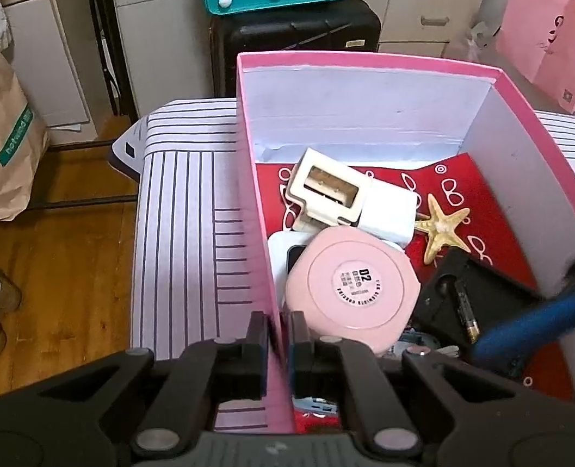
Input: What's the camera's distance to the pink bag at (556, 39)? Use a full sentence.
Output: The depth of the pink bag at (556, 39) is 72.7 centimetres.
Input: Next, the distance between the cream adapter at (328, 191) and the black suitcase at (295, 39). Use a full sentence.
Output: A straight line from the cream adapter at (328, 191) to the black suitcase at (295, 39) would be 58.5 centimetres long.
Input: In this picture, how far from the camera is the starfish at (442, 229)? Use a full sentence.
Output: Seen from the camera, the starfish at (442, 229) lies at a depth of 28.2 centimetres.
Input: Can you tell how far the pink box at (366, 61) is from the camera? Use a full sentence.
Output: The distance between the lens and the pink box at (366, 61) is 25.2 centimetres.
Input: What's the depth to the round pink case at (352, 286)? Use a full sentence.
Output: The round pink case at (352, 286) has a depth from the camera of 22.3 centimetres.
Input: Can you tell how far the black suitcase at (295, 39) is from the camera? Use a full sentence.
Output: Measured from the camera, the black suitcase at (295, 39) is 74.3 centimetres away.
